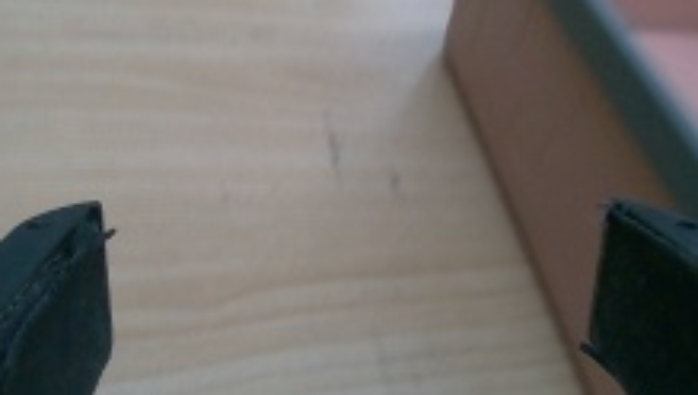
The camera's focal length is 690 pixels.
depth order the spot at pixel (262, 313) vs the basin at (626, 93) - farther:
The spot at pixel (262, 313).
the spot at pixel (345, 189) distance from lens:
25.4cm.
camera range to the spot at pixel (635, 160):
18.3cm.
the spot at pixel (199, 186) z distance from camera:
24.1cm.
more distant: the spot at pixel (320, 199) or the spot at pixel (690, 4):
The spot at pixel (690, 4).
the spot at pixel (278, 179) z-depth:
25.1cm.
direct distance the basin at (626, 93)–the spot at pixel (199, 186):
13.8cm.
